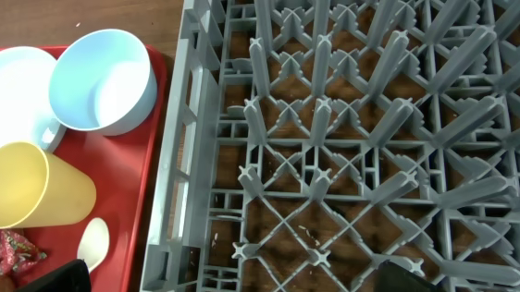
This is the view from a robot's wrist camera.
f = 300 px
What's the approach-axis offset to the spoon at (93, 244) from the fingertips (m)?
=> Something like 0.178 metres.
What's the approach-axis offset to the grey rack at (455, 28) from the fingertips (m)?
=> Something like 0.243 metres.
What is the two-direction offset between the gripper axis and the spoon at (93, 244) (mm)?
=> To line the gripper up with the spoon at (93, 244) in its own frame, it should move 146 millimetres to the left and 135 millimetres down.
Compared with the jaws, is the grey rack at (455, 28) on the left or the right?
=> From what I can see, right.
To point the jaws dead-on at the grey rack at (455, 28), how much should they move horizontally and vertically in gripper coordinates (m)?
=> Go 0.212 metres to the right and 0.073 metres up.
